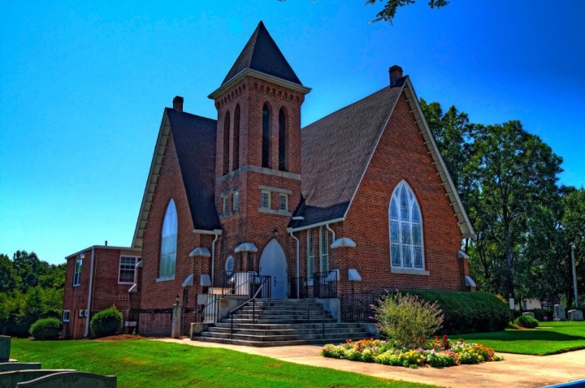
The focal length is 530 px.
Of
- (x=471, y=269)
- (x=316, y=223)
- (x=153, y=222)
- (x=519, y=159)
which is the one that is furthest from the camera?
(x=471, y=269)

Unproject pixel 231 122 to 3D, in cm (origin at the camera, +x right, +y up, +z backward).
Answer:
(-290, 345, -2527)

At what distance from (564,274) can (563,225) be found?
464 cm

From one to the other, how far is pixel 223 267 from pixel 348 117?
10.2 meters

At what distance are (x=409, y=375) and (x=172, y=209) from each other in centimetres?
1905

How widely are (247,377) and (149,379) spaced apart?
2315 mm

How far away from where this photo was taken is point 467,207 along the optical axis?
3934cm

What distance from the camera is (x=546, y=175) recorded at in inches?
1673

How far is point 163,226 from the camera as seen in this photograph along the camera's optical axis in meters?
27.8

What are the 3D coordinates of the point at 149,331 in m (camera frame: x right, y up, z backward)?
(-6.87, -6.60, -25.25)

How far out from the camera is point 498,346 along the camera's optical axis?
14.6 m

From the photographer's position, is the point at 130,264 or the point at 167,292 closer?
the point at 167,292

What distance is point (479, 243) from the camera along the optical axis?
45969mm

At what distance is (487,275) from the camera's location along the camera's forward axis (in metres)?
46.1

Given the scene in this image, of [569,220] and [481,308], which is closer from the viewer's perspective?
[481,308]

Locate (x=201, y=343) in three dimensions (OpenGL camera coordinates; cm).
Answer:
(-282, -466, -1639)

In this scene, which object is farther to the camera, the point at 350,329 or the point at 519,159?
the point at 519,159

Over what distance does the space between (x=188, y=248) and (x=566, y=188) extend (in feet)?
122

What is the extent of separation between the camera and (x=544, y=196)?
140 ft

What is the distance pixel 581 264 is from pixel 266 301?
4006 centimetres

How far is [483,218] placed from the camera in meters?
43.9

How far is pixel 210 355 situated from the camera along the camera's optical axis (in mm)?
12703

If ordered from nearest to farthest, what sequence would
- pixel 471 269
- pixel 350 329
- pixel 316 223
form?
pixel 350 329 → pixel 316 223 → pixel 471 269
